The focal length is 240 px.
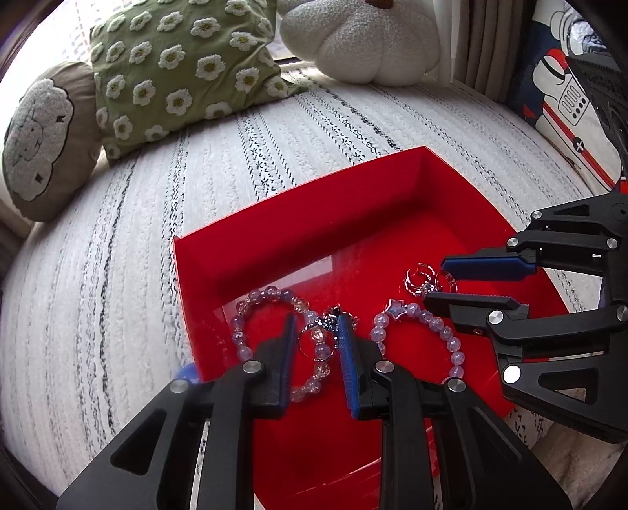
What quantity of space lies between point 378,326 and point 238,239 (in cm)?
10.7

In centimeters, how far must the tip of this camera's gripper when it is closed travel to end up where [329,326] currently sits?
2.1

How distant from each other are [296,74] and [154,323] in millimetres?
565

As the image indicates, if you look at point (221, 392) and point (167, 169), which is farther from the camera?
point (167, 169)

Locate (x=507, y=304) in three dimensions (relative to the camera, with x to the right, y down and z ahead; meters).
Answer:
(0.085, 0.019, 0.079)

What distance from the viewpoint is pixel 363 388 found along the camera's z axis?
2.84 inches

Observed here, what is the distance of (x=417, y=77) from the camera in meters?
0.339

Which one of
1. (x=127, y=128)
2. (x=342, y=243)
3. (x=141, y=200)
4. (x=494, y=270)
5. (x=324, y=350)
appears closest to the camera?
(x=494, y=270)

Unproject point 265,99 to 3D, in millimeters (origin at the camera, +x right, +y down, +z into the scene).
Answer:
(-79, -271, 335)

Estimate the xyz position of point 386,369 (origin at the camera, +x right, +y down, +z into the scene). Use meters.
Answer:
(0.026, 0.039, 0.076)

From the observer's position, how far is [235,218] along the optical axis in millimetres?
143

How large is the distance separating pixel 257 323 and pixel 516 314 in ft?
0.497

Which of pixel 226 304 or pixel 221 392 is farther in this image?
pixel 226 304

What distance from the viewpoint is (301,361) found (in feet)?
0.467

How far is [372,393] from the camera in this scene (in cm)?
7.0

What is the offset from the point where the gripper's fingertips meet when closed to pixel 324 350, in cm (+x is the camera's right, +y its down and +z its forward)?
(0.7, 2.0, 0.9)

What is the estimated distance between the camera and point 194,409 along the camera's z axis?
0.062 meters

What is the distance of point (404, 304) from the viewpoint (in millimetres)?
156

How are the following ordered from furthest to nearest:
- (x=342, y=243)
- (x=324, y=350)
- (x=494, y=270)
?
(x=342, y=243) > (x=324, y=350) > (x=494, y=270)

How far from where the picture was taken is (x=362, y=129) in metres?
0.276

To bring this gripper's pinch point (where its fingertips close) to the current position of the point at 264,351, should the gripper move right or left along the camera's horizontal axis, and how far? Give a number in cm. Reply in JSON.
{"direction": "left", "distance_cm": 1.9}

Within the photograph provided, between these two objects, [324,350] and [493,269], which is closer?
[493,269]

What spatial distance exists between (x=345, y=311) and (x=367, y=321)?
0.016 m

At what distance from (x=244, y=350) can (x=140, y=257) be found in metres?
0.157

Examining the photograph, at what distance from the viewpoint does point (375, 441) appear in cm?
11.2

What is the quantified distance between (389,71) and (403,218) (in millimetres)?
340

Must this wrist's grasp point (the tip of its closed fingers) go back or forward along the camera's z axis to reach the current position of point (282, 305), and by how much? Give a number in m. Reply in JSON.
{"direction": "forward", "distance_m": 0.032}
